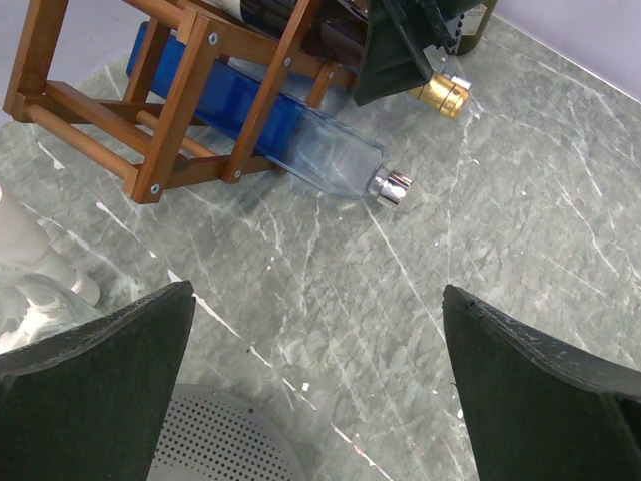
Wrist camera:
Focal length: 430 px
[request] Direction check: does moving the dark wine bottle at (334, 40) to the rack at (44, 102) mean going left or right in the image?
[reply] left
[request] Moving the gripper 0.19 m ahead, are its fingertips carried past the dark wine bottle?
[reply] no
